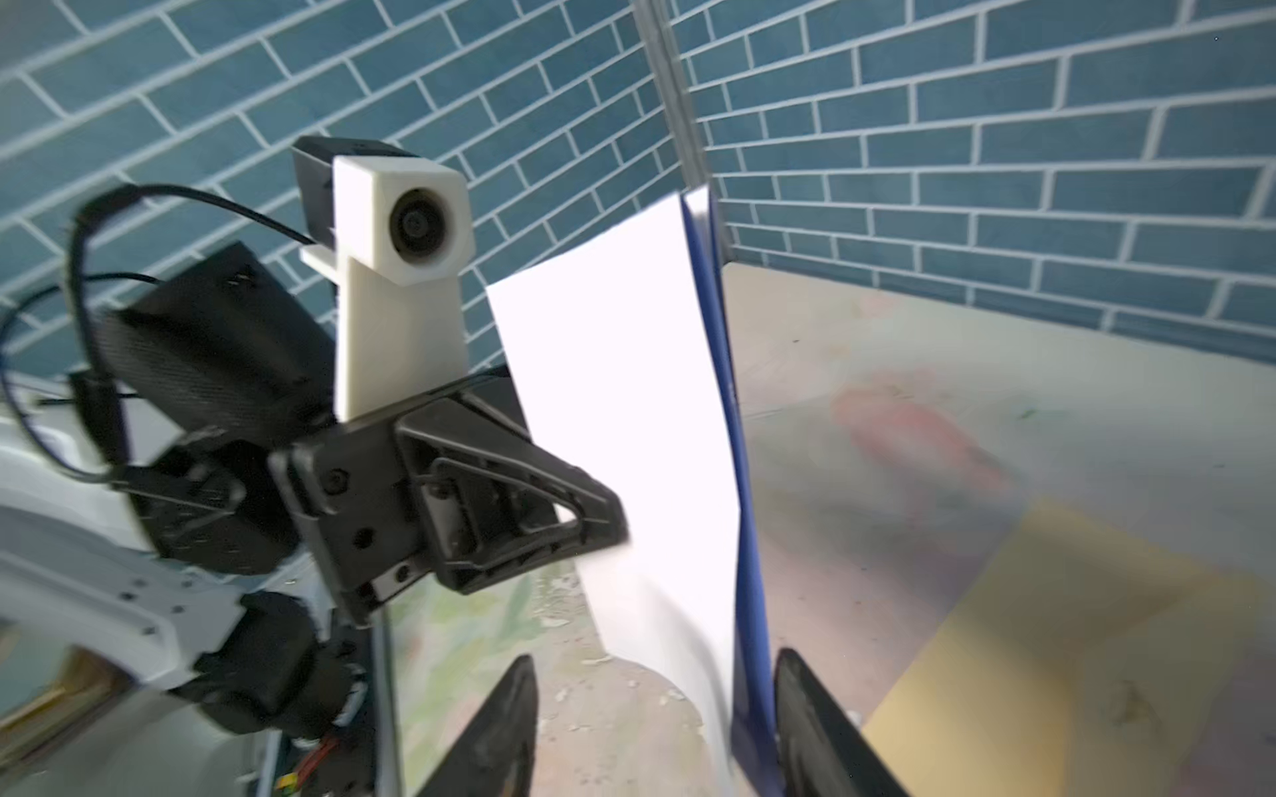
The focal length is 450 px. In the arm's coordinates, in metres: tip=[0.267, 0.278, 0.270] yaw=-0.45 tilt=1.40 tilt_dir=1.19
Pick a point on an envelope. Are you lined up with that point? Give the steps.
Envelope: at (1061, 687)
Where the gripper would land if it went straight down: below the image
Error right in the image ≈ 0.159 m
Error up in the image ≈ 0.073 m
Image right, in the arm's axes = (cos(yaw), sin(yaw)) = (cos(-0.45), sin(-0.45)) = (0.900, -0.435)
Image up, in the arm's axes = (-sin(yaw), cos(yaw)) = (0.435, 0.900)
Move = error right × image right + error up × image up = 0.159 × (0.900, -0.435) + 0.073 × (0.435, 0.900) = (0.175, -0.003) m
Goal = tip + move = (0.267, 0.278) + (0.175, -0.003) = (0.442, 0.275) m
Distance to move = √(0.175² + (-0.003)²) = 0.175 m
Lined up (within 0.02 m)? 0.175 ≥ 0.02, so no
